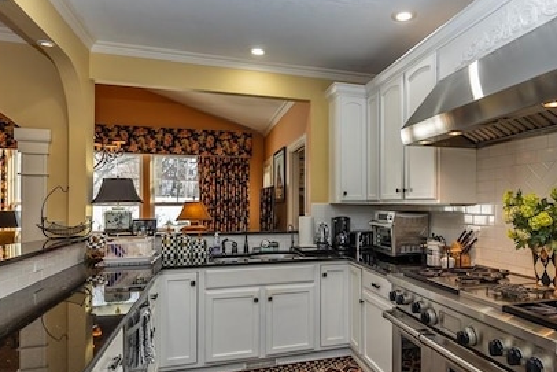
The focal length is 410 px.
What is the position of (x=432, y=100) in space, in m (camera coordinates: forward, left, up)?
(2.29, -0.91, 0.50)

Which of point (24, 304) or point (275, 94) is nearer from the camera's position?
point (24, 304)

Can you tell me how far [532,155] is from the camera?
217cm

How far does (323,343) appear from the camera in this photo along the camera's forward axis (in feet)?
10.9

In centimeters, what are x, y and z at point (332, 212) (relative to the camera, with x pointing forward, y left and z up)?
(403, -56, -27)

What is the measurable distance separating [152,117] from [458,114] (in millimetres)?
5579

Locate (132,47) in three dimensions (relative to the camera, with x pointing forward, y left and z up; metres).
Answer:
(3.67, 1.19, 1.16)

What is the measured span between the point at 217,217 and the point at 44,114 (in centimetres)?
378

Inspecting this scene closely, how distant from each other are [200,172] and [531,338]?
6.16m

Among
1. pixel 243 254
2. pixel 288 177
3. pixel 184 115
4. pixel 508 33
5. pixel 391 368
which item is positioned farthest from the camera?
pixel 184 115

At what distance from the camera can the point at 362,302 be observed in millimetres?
3069

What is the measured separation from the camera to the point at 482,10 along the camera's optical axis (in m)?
2.11

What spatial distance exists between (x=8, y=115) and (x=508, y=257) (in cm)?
381

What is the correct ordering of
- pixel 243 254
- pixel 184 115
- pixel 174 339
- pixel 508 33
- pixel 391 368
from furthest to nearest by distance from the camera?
pixel 184 115 > pixel 243 254 > pixel 174 339 > pixel 391 368 > pixel 508 33

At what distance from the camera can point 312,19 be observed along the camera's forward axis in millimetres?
2956

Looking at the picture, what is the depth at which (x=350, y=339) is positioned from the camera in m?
3.34

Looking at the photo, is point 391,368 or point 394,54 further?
point 394,54

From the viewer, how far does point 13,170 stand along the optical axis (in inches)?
265

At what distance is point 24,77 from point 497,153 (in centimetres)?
362

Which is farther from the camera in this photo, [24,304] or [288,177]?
[288,177]

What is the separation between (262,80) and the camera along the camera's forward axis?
394cm

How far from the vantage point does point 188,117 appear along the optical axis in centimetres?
693

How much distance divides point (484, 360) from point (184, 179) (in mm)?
6043
